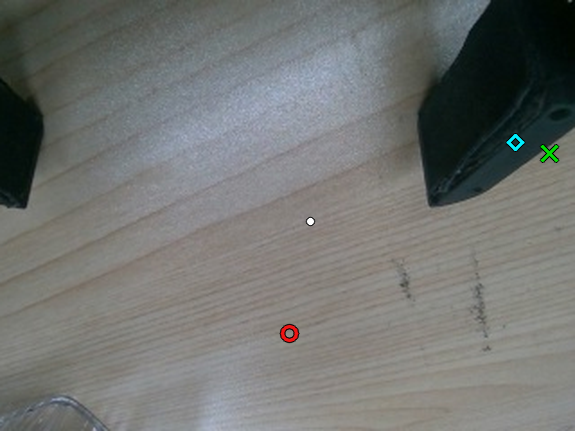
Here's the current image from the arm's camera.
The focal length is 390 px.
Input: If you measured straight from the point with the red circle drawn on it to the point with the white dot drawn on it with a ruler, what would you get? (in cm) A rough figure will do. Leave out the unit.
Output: 4
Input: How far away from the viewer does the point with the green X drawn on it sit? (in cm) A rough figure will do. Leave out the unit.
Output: 11
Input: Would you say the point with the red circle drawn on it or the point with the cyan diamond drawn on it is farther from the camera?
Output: point with the red circle drawn on it
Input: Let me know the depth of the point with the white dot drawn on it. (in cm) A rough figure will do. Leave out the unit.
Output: 12
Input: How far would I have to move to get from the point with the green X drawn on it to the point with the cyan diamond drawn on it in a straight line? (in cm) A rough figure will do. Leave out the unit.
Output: 6
